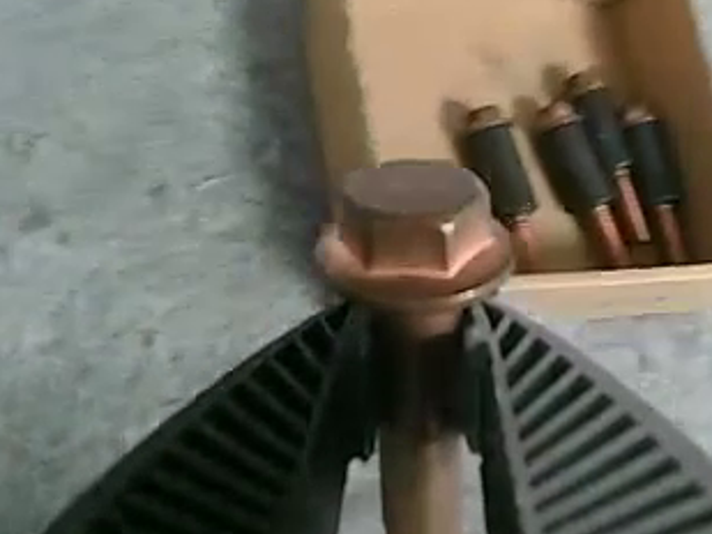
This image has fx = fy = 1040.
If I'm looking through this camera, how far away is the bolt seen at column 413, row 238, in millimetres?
111 millimetres
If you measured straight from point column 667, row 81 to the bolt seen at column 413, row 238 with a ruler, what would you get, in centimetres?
34.3 centimetres
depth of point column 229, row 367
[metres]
0.341 metres
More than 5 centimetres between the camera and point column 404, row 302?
yes
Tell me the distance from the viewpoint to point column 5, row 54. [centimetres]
35.1 centimetres
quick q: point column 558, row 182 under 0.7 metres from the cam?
yes
